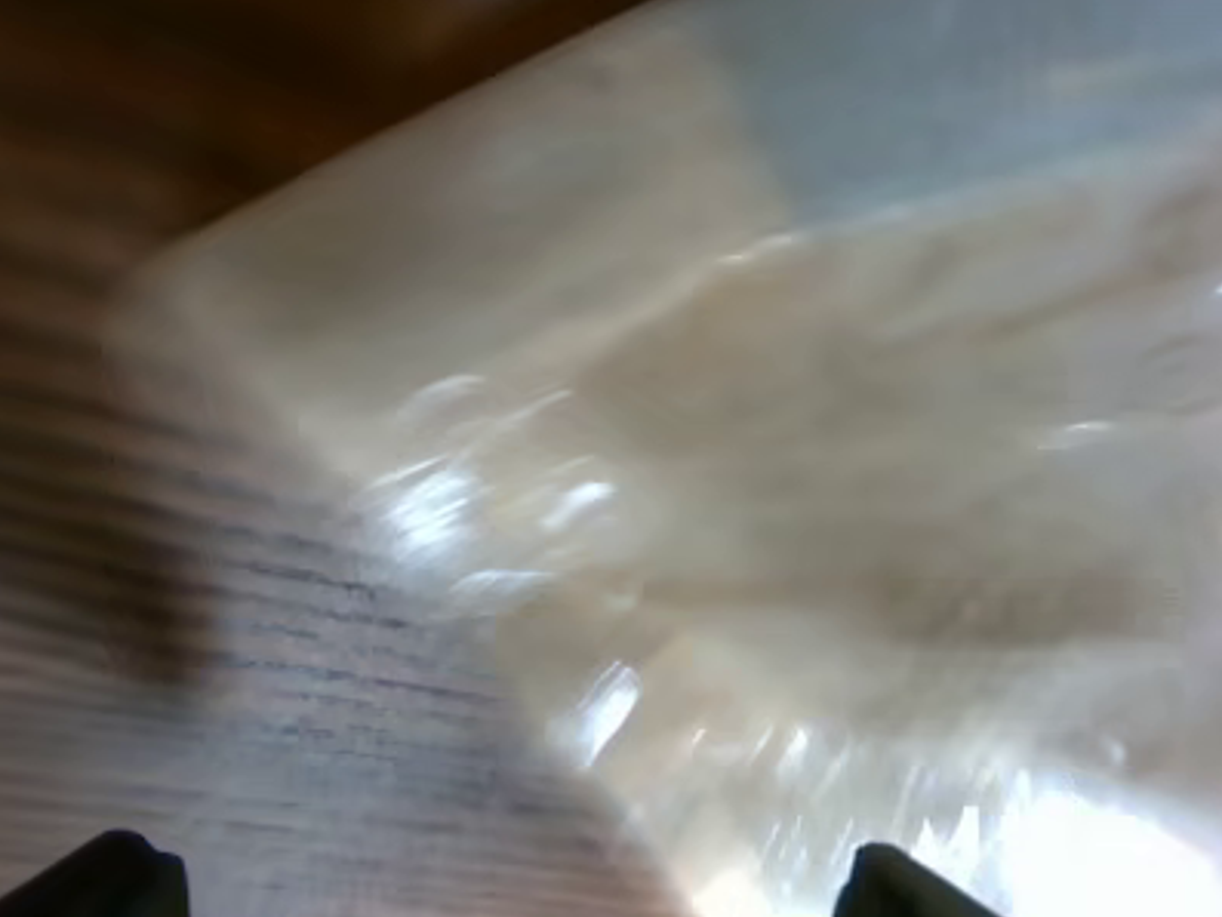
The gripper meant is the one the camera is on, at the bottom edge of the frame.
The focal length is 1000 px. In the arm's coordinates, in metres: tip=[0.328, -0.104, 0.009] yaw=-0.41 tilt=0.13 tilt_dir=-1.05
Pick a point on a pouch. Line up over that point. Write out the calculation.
Pouch: at (989, 441)
Spot straight below the gripper: (474, 756)
Gap right in the image ≈ 0.049 m
Gap up in the image ≈ 0.037 m
Image right, in the arm's axes = (cos(yaw), sin(yaw)) = (cos(-0.41), sin(-0.41)) = (0.917, -0.399)
Image up, in the arm's axes = (-sin(yaw), cos(yaw)) = (0.399, 0.917)
Move = gap right · image right + gap up · image up = 0.049 · (0.917, -0.399) + 0.037 · (0.399, 0.917) = (0.060, 0.014) m
Goal = tip + move = (0.328, -0.104) + (0.060, 0.014) = (0.388, -0.090) m
Length of the move = √(0.060² + 0.014²) = 0.062 m
Lined up to begin with (within 0.02 m)? 0.062 ≥ 0.02, so no
